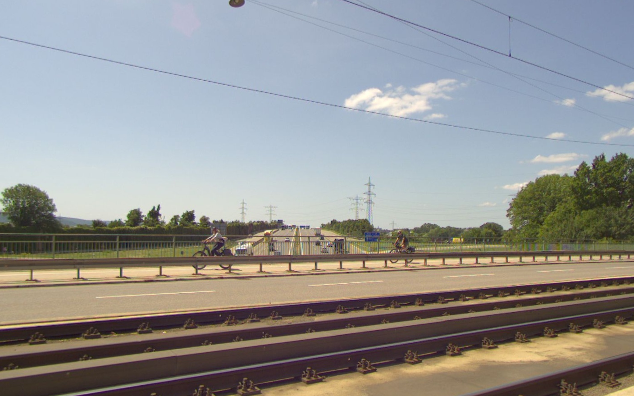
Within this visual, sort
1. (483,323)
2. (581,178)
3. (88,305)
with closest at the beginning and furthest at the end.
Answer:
1. (483,323)
2. (88,305)
3. (581,178)

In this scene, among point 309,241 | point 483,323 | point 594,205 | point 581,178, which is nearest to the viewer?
point 483,323

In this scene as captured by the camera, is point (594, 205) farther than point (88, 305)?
Yes

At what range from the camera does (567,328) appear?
7002 mm

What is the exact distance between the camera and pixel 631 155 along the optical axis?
5128cm

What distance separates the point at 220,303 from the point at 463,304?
14.8 ft

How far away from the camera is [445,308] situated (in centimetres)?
803

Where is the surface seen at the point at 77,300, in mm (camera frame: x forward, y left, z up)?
(9187, 5196, -2132)

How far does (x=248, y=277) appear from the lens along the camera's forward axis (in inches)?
596

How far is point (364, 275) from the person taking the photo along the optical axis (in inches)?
611

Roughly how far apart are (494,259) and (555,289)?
1325 centimetres

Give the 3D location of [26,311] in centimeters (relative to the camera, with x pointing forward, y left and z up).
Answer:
(792, 549, -205)

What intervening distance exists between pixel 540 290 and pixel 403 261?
10595mm

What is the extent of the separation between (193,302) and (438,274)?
9.86 m

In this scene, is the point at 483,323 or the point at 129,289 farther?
the point at 129,289

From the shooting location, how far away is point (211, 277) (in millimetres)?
14847

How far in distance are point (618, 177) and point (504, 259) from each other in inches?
1384

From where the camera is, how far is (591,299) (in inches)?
353

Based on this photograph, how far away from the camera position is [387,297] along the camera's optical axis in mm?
9227

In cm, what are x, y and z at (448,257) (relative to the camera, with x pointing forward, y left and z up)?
(2570, -745, -327)

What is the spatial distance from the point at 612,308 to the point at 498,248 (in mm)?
18440

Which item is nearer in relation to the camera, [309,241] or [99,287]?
[99,287]

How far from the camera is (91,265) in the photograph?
45.2 ft
